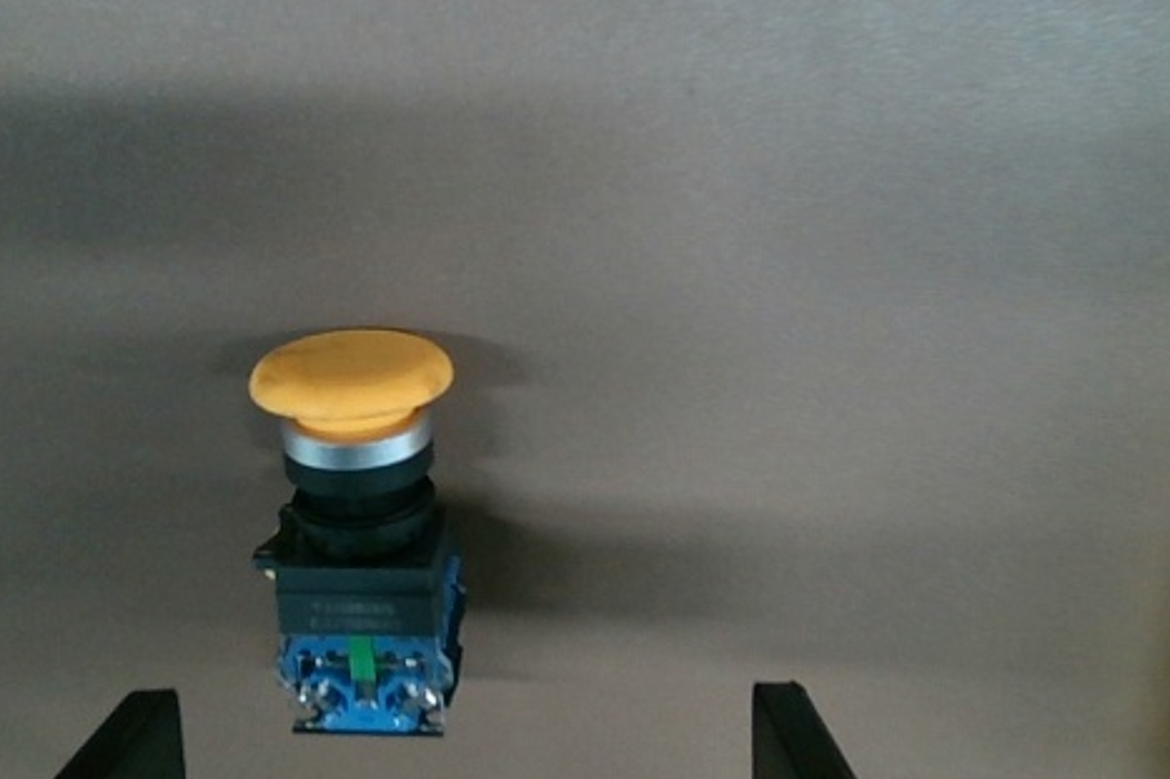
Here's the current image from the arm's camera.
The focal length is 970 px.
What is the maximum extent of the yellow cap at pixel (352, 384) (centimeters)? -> approx. 3.7 cm
